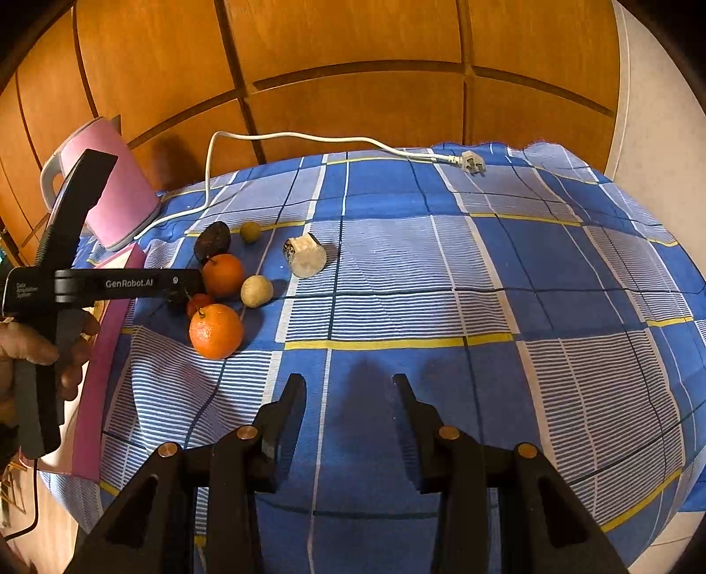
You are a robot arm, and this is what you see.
<question>Scanning the image right to left, which of the cut pale chunk or the plug would the arm reach last?</question>
<answer>The cut pale chunk.</answer>
<question>If the cut pale chunk is dragged toward the plug, which side of the cut pale chunk trails, left or right?</question>
<answer>Left.</answer>
<question>Suppose the picture is drawn on a screen starting at its bottom row. Which shows up first, the cut pale chunk or the plug?</question>
<answer>The cut pale chunk.</answer>
<question>Is it correct to say that the plug sits nearer to the camera than the cut pale chunk?</question>
<answer>No.</answer>
